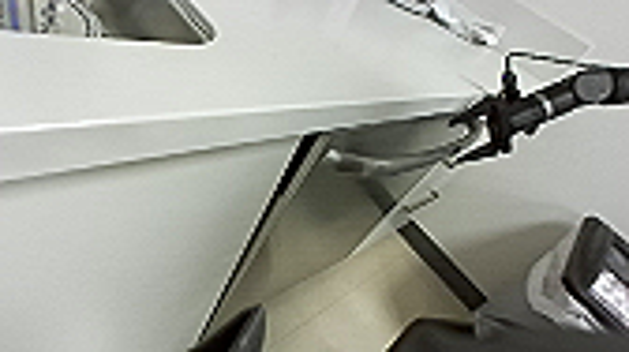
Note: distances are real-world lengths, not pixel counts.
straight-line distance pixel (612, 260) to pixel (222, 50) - 1269 millimeters
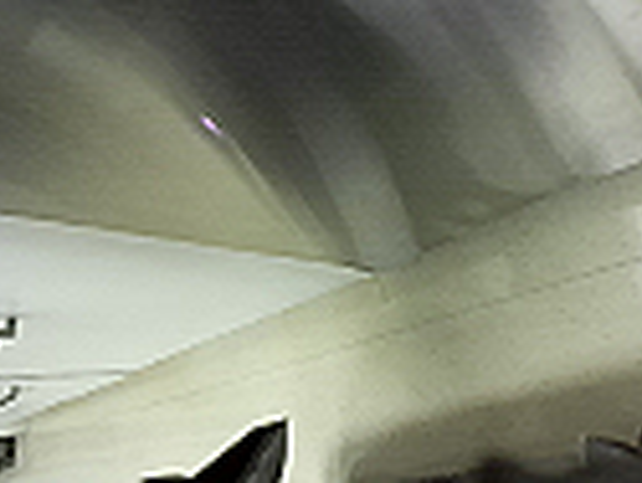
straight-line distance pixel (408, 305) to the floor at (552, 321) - 264 millimeters
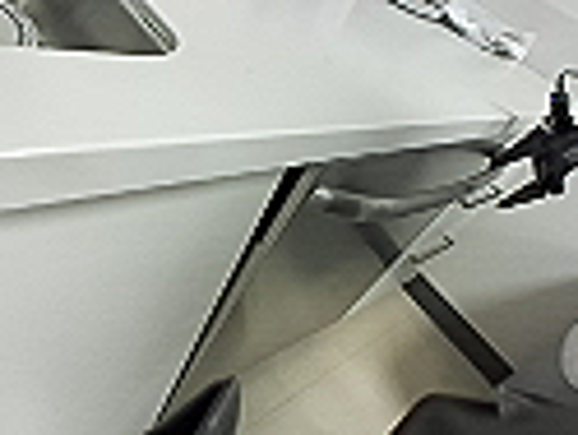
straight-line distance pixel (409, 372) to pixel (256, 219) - 1145 millimeters
